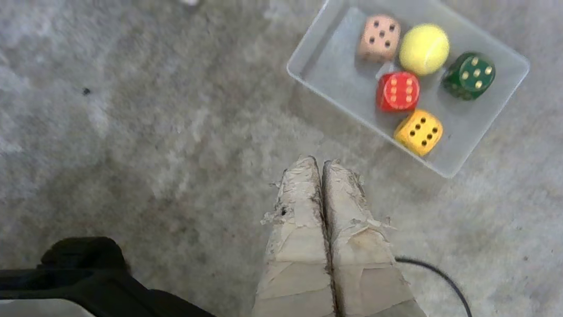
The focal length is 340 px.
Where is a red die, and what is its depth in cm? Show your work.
Position in the image: (397, 91)
Endpoints: (376, 91), (419, 91)
Span in pixels = 419 - 376 = 43 px
Actual span ≈ 5.6 cm
Distance = focal length × actual span / span in pixels = 340 × 5.6 / 43 = 44.3 cm
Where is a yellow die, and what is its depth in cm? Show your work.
Position in the image: (418, 132)
Endpoints: (406, 148), (433, 116)
Span in pixels = √((433 - 406)² + (148 - 116)²) = 42 px
Actual span ≈ 5.4 cm
Distance = focal length × actual span / span in pixels = 340 × 5.4 / 42 = 43.7 cm
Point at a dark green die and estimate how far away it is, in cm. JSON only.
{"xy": [469, 75], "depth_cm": 44.0}
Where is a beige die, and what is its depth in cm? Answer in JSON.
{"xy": [378, 37], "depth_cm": 44.2}
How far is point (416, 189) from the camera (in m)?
0.513
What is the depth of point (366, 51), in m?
0.452
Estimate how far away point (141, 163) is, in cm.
52.8
